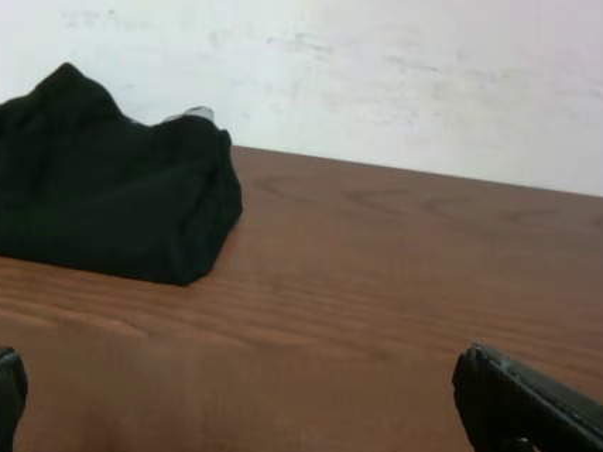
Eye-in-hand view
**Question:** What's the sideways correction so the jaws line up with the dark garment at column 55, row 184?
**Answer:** 16.9 centimeters left

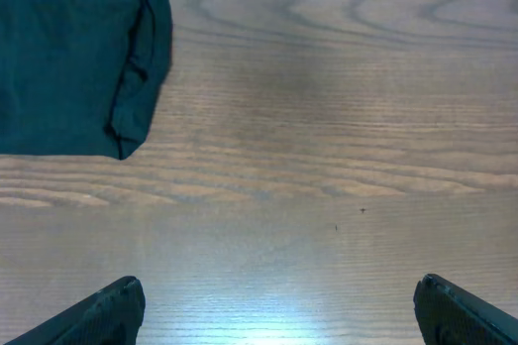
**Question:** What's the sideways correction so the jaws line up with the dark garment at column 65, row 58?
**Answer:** 23.0 centimeters left

